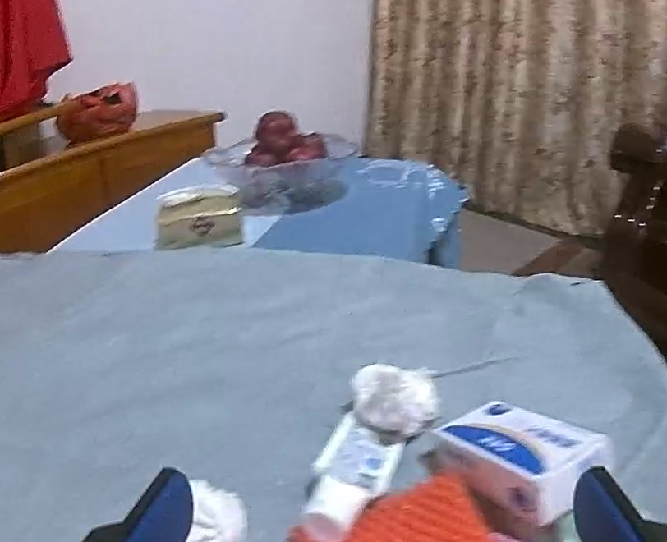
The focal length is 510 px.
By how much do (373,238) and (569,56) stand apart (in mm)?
1744

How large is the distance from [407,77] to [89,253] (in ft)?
6.961

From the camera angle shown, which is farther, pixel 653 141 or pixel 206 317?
pixel 653 141

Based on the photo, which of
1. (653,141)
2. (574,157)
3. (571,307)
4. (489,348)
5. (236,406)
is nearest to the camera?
(236,406)

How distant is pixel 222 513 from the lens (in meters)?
0.246

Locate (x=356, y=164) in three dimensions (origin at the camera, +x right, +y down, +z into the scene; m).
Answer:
(0.048, -0.230, 1.077)

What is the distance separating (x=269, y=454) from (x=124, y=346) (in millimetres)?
216

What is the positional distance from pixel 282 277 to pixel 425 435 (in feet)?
0.939

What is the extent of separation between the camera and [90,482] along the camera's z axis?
12.23 inches

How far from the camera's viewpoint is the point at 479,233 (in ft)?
6.899

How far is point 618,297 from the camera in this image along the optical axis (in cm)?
123.8

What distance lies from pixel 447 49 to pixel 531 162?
678 mm

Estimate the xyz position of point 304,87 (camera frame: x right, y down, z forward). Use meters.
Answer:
(-0.149, -0.867, 2.277)

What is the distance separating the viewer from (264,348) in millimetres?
456

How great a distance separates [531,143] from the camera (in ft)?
6.949

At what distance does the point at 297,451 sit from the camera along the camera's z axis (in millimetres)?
338

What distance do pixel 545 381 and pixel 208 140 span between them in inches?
53.79

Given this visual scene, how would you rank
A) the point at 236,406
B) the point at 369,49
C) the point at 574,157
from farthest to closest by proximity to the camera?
the point at 369,49, the point at 574,157, the point at 236,406

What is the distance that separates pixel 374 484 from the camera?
283 mm

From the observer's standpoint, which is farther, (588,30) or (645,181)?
(588,30)

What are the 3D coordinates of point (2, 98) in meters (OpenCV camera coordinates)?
(-0.818, -0.453, 1.003)

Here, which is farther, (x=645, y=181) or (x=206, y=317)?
(x=645, y=181)

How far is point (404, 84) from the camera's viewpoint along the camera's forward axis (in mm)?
2462
